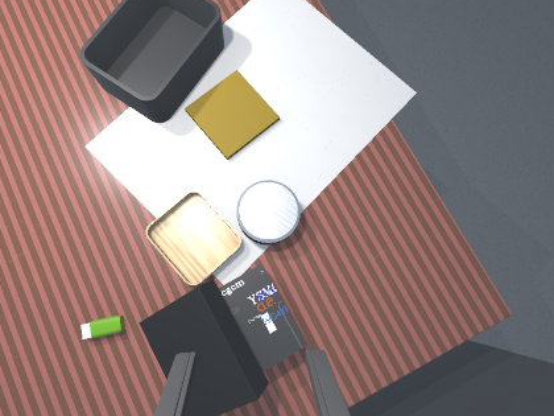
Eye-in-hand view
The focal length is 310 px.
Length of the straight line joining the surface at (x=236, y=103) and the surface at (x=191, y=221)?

19 centimeters.

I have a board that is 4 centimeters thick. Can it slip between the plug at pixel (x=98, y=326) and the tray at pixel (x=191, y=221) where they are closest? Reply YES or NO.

YES.

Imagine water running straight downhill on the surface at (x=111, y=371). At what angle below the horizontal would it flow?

0°.

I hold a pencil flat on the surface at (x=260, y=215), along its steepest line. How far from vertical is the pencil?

90°.

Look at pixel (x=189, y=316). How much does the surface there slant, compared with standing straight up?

62°.

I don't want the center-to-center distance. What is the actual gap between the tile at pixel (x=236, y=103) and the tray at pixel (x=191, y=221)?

6 centimeters.

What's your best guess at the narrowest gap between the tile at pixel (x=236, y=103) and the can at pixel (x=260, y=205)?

6 centimeters.

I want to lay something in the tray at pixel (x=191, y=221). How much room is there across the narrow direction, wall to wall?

9 centimeters.

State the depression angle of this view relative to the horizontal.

76°.

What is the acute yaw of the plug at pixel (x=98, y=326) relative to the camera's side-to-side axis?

13°.

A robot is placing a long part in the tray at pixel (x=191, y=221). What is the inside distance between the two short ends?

10 centimeters.

